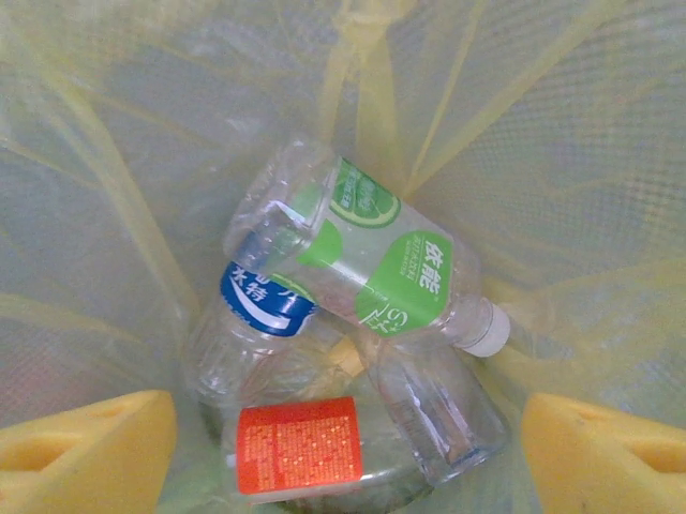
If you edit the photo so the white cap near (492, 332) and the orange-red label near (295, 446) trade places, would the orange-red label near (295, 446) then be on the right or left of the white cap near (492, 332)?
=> right
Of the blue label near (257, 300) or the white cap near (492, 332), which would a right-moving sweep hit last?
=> the white cap
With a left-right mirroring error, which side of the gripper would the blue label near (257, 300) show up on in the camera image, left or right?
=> right
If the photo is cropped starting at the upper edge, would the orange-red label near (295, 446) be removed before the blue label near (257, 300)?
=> no
